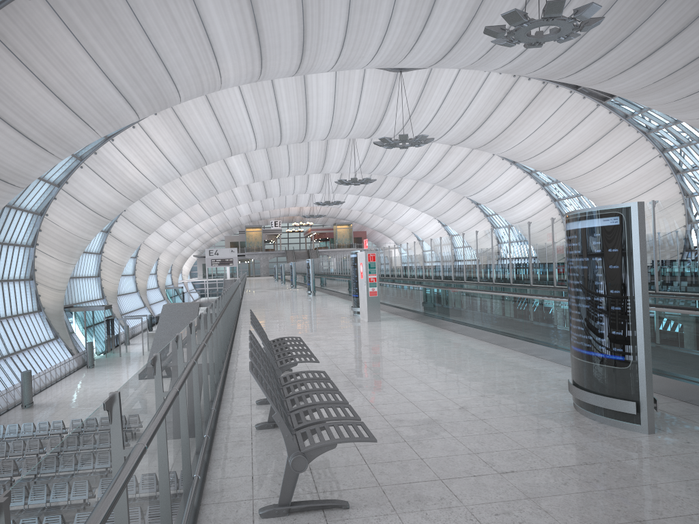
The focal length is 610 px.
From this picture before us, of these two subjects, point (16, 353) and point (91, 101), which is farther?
point (16, 353)

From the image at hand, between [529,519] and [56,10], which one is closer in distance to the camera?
[529,519]

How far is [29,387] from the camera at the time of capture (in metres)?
30.6

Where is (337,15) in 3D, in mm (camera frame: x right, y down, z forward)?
(-504, -10408, 25533)

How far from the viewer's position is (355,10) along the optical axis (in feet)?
83.6

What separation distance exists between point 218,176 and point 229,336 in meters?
50.1

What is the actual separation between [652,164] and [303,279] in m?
28.3

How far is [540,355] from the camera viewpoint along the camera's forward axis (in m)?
8.78

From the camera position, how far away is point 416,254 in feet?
68.6

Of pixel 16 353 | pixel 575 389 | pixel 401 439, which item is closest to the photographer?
pixel 401 439

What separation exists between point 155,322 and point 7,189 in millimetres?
23301

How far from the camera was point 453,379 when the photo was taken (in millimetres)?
7482

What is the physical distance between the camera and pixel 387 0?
25.2 metres

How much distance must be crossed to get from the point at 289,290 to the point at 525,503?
117ft

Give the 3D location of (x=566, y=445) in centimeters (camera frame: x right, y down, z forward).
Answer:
(168, 142, 468)

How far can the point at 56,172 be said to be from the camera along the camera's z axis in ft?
123

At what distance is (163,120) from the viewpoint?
3924 cm

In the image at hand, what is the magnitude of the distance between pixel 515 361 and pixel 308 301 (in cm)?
1757

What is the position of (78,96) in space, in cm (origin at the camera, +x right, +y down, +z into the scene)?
(-1094, -667, 2440)

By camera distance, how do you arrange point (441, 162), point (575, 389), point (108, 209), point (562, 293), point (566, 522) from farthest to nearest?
point (441, 162) > point (108, 209) > point (562, 293) > point (575, 389) > point (566, 522)

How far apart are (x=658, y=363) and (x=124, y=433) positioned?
5853mm

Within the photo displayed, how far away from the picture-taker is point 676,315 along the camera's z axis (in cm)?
610

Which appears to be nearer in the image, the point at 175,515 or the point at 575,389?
the point at 175,515
